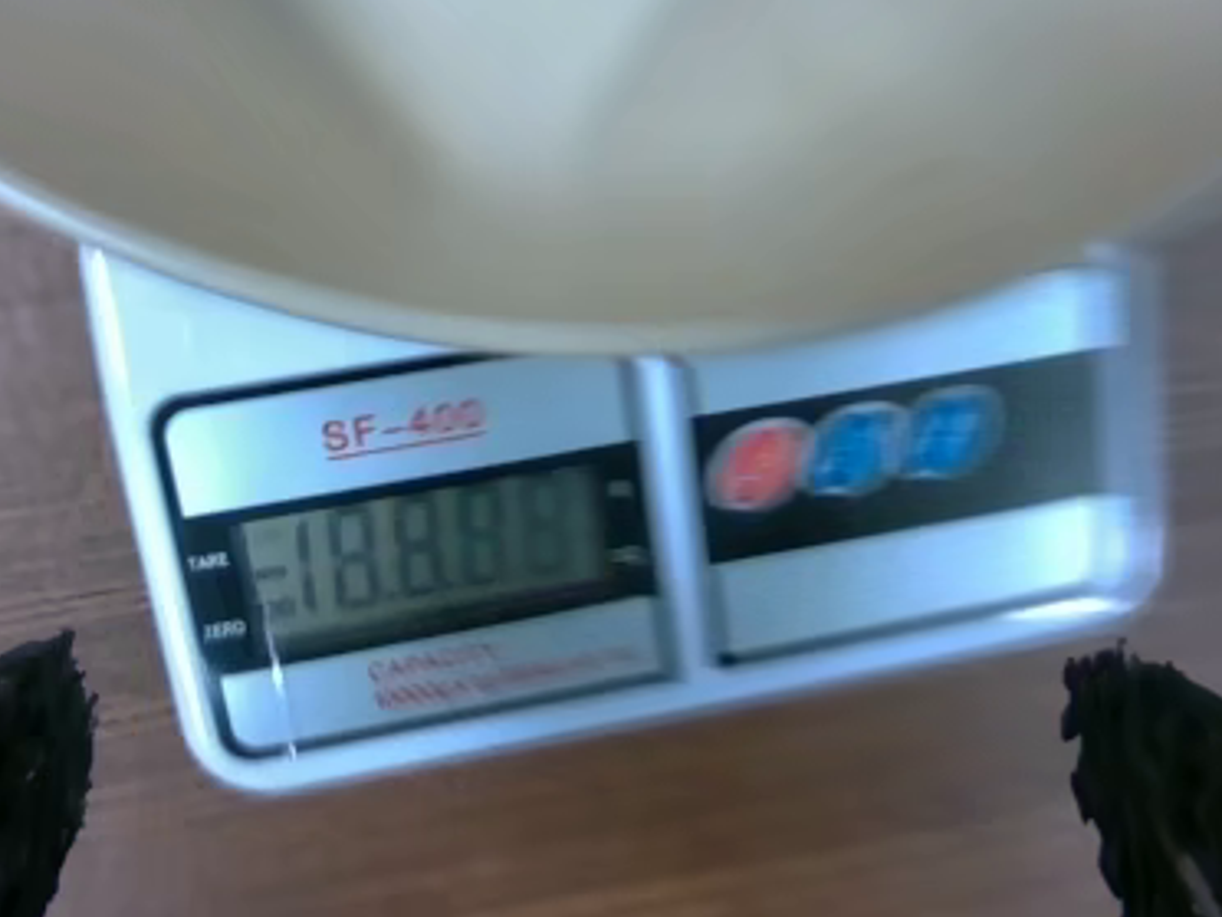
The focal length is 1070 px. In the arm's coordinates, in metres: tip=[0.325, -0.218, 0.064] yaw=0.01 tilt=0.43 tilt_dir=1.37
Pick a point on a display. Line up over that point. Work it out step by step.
Display: pixel (428, 557)
Going straight down, the gripper lands at: (559, 550)
Error right in the picture ≈ -0.019 m
Error up in the picture ≈ -0.001 m
Picture right, in the arm's axes = (cos(yaw), sin(yaw)) = (cos(0.01), sin(0.01)) = (1.000, 0.010)
Picture up, in the arm's axes = (-sin(yaw), cos(yaw)) = (-0.010, 1.000)
Move = error right × picture right + error up × picture up = -0.019 × (1.000, 0.010) + (-0.001) × (-0.010, 1.000) = (-0.019, -0.001) m
Target = tip + move = (0.325, -0.218) + (-0.019, -0.001) = (0.306, -0.219) m
Length of the move = √((-0.019)² + (-0.001)²) = 0.019 m
Lined up before the move (within 0.02 m)? 0.019 < 0.02, so yes
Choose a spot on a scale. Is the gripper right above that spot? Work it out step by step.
Scale: pixel (934, 557)
Going straight down, the gripper lands at: (559, 550)
Error right in the picture ≈ 0.057 m
Error up in the picture ≈ -0.003 m
Picture right, in the arm's axes = (cos(yaw), sin(yaw)) = (cos(0.01), sin(0.01)) = (1.000, 0.010)
Picture up, in the arm's axes = (-sin(yaw), cos(yaw)) = (-0.010, 1.000)
Move = error right × picture right + error up × picture up = 0.057 × (1.000, 0.010) + (-0.003) × (-0.010, 1.000) = (0.057, -0.002) m
Target = tip + move = (0.325, -0.218) + (0.057, -0.002) = (0.382, -0.220) m
Length of the move = √(0.057² + (-0.002)²) = 0.057 m
Lined up (within 0.02 m)? 0.057 ≥ 0.02, so no
